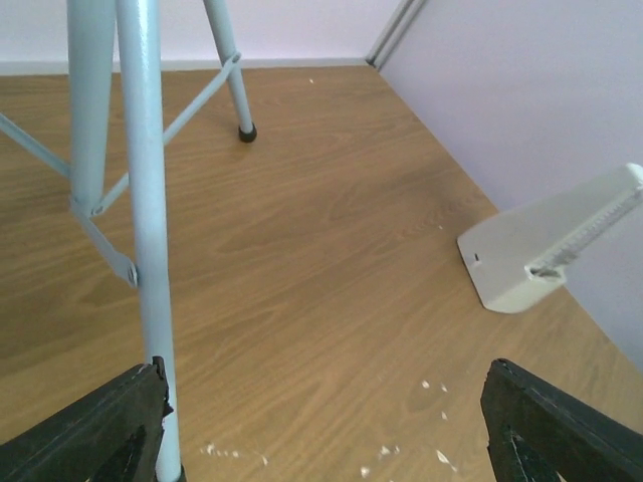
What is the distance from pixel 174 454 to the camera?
0.212 metres

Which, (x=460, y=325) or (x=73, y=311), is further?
(x=460, y=325)

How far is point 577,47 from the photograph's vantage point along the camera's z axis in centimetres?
53.5

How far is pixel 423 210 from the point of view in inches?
20.56

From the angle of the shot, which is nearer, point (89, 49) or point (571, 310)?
point (89, 49)

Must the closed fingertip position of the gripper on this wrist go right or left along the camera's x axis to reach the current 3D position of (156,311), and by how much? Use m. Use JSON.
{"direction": "left", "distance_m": 0.072}

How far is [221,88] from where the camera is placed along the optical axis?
465mm

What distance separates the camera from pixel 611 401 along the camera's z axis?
0.491m

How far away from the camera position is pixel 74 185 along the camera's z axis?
0.251 meters

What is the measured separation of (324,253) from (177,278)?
14.7 centimetres

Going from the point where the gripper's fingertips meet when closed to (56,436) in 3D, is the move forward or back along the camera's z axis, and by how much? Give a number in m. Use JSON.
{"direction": "back", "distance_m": 0.034}

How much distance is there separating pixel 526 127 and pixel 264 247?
48.0cm

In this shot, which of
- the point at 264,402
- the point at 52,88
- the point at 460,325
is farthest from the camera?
the point at 460,325

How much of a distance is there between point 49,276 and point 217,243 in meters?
0.127

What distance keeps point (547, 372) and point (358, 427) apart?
28.1cm

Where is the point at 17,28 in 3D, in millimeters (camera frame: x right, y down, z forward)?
(-264, -189, 341)

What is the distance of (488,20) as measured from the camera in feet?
1.957

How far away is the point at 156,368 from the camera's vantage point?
91 mm

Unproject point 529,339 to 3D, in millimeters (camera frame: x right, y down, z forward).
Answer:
(258, 117, 481)

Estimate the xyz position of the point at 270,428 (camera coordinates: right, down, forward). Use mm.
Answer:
(-36, 133, 285)

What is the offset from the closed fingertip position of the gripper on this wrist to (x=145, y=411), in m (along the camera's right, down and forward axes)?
(-0.039, 0.002, -0.010)

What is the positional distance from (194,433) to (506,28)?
662mm

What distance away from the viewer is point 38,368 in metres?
0.240

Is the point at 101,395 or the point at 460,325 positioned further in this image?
the point at 460,325

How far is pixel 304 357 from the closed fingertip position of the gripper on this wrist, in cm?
24.1

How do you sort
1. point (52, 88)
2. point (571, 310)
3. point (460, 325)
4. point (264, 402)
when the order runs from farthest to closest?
point (571, 310) > point (460, 325) > point (52, 88) > point (264, 402)

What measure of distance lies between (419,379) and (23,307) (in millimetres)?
321
